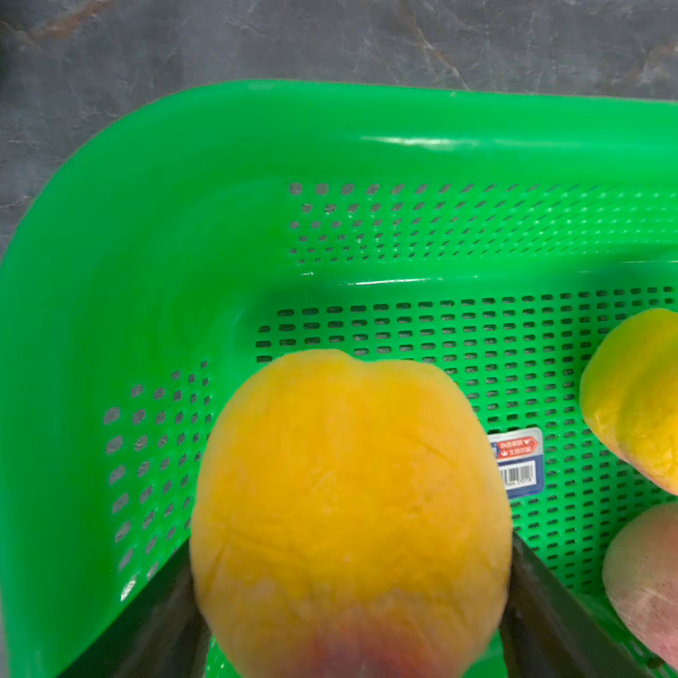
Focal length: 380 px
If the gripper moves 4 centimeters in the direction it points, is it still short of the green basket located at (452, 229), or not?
yes
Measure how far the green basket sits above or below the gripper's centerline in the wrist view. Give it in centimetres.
up 5.6
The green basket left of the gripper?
no
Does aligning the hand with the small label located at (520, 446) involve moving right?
yes
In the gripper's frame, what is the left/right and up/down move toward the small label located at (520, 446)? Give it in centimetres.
right 9.1 / down 5.5
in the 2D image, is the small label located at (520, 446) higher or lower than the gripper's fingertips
higher
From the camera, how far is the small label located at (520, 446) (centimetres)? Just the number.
20.6
